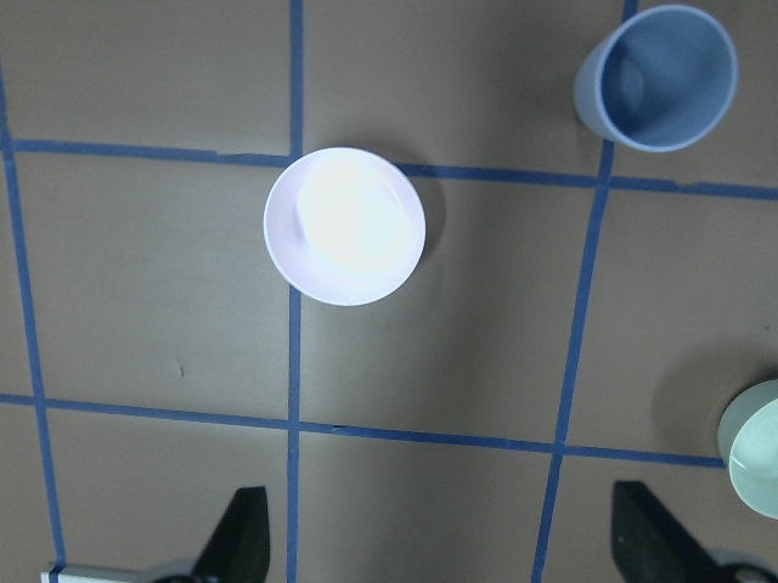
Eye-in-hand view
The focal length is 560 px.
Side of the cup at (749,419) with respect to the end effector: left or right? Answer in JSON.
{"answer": "right"}
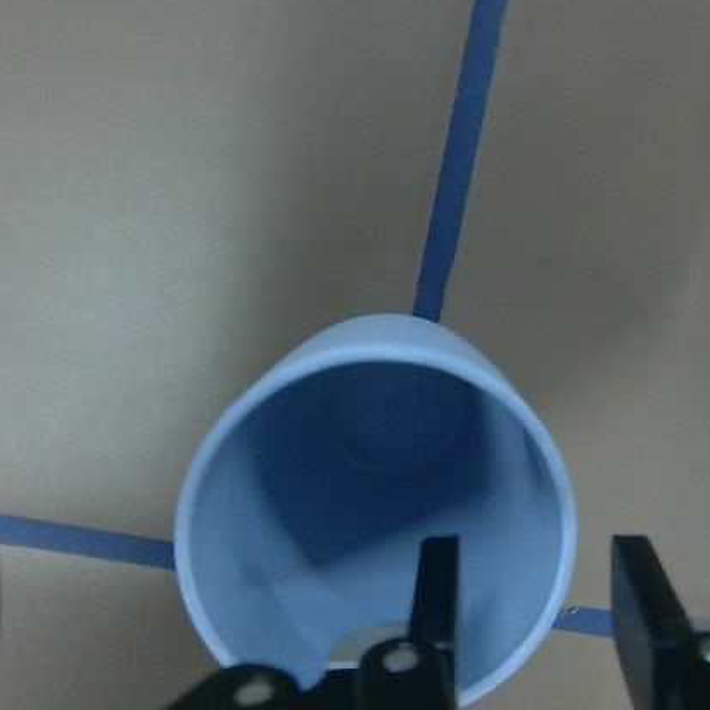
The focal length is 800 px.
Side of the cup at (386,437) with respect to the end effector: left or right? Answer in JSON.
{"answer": "left"}
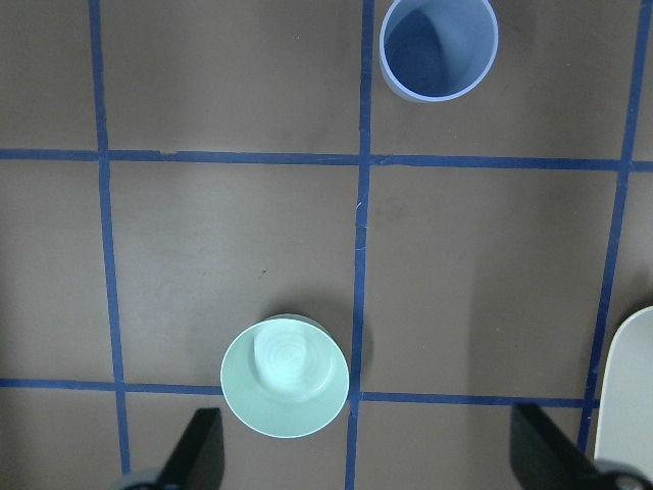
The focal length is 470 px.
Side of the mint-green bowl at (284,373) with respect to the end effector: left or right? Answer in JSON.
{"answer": "left"}
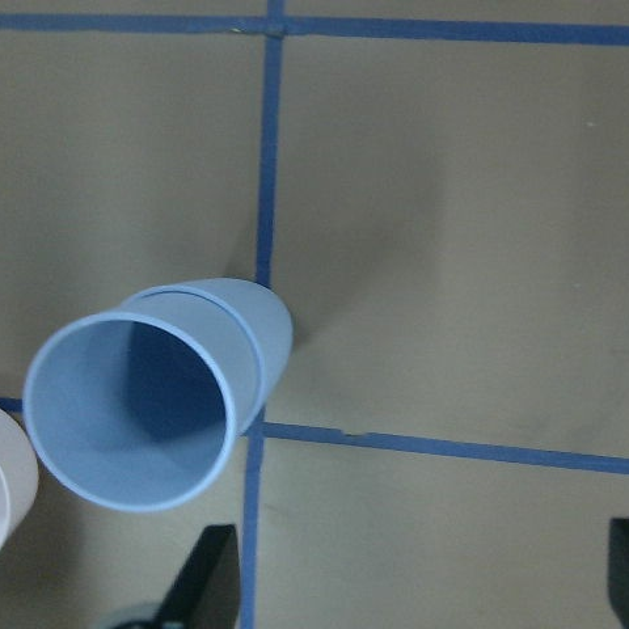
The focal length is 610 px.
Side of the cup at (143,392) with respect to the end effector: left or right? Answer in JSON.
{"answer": "left"}
